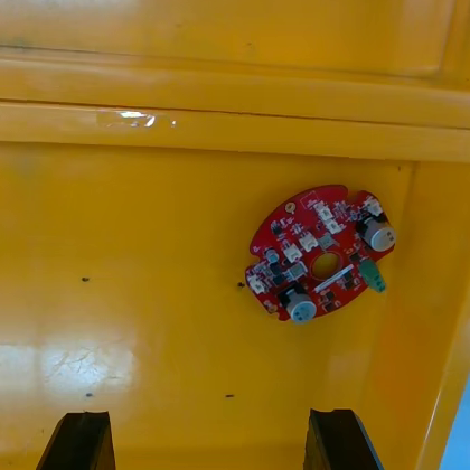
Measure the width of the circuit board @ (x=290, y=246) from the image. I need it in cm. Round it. 9
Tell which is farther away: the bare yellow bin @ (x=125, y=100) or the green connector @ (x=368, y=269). green connector
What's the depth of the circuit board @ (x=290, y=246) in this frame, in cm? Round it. 26
